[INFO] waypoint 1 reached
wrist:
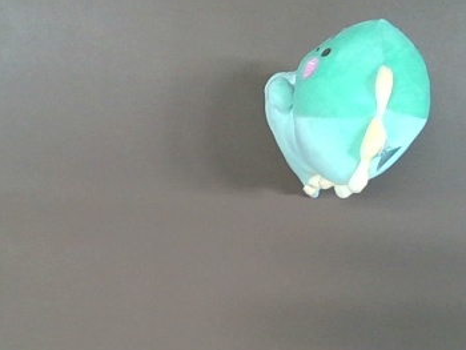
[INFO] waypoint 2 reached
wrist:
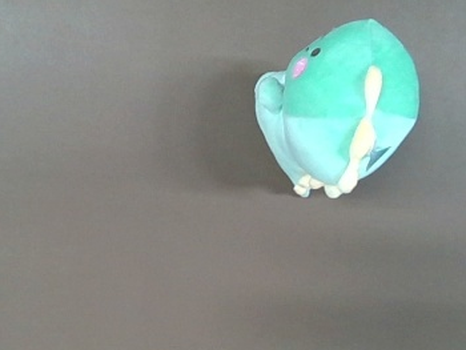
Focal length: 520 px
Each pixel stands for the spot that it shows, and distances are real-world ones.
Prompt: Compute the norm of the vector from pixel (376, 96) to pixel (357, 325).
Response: I get 31.5 centimeters.

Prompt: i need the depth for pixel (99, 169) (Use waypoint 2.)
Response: That's 56.2 centimeters.

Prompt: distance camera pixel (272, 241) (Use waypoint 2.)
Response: 58.5 centimeters or so.

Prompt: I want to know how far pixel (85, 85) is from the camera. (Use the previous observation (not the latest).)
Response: The depth is 55.5 centimeters.

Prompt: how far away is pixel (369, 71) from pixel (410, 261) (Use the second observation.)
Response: Approximately 28.7 centimeters.

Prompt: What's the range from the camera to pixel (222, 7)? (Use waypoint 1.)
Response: 55.5 centimeters.

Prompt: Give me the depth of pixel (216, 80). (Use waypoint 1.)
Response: It's 56.3 centimeters away.

